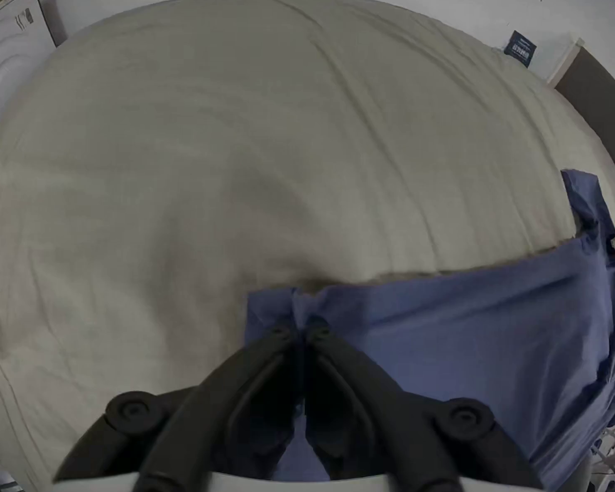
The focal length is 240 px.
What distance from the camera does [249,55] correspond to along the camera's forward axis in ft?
0.640

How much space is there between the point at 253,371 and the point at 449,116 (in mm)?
275

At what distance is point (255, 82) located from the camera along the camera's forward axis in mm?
177

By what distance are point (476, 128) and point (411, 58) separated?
0.144 meters

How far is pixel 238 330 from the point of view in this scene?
11.6cm

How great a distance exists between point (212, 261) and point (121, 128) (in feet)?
0.521

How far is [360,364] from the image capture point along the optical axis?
0.244 ft

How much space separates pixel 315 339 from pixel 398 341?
0.242 ft

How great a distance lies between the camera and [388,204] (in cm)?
14.8

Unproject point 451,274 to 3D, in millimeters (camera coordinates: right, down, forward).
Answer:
(96, 21, 139)

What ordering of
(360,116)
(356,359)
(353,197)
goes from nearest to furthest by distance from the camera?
(356,359), (353,197), (360,116)

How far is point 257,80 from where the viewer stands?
0.178 m

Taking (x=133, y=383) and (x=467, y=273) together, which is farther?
(x=467, y=273)

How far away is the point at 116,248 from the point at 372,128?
207 mm

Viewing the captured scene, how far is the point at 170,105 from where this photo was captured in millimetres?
158

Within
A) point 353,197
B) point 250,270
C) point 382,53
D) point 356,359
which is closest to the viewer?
point 356,359

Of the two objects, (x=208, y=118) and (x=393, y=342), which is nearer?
(x=393, y=342)

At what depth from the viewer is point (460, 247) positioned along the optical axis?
5.69 inches

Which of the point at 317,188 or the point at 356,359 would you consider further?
the point at 317,188

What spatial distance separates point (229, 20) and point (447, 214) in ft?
1.365

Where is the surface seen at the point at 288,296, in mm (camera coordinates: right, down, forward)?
(-10, 26, 122)

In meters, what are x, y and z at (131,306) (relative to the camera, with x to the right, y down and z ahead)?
(-0.101, 0.038, 0.110)

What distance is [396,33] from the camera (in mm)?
280
